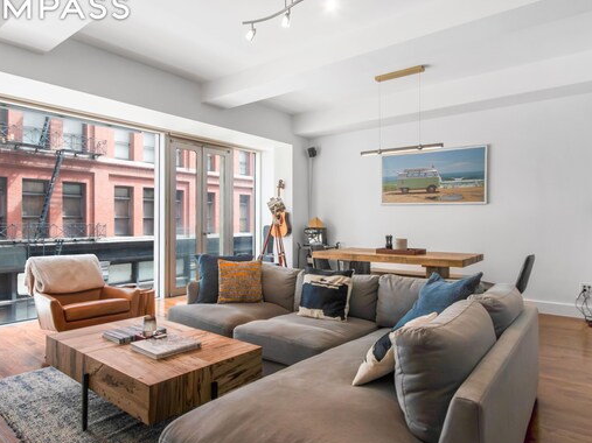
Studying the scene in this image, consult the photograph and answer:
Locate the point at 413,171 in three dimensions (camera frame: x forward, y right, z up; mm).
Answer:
(5986, 1783, 751)

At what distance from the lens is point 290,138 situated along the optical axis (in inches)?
264

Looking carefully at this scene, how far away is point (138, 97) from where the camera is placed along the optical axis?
4.47 meters

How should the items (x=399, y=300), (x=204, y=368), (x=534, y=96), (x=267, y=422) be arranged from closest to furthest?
1. (x=267, y=422)
2. (x=204, y=368)
3. (x=399, y=300)
4. (x=534, y=96)

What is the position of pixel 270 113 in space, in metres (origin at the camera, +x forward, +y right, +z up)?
(6.33, -0.41, 1.73)

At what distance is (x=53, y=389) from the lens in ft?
8.74

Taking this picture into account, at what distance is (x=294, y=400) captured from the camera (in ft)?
5.16

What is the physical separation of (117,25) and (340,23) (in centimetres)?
205

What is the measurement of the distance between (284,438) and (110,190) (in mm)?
5005

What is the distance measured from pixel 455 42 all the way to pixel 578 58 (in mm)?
1934

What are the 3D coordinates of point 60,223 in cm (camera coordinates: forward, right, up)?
(488, -292, -2)

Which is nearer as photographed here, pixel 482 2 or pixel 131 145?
pixel 482 2

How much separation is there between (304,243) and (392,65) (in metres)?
3.65

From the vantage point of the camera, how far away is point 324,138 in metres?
7.01

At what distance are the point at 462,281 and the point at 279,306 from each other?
184 cm

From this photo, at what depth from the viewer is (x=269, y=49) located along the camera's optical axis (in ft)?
13.6

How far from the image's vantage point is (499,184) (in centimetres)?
528

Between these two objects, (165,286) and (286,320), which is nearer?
(286,320)

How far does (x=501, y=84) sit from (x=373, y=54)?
2086 mm

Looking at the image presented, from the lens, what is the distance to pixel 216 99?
5035mm

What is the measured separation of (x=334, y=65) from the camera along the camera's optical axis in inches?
156

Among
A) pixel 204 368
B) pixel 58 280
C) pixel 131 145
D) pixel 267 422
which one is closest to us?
pixel 267 422

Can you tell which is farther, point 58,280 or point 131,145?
point 131,145
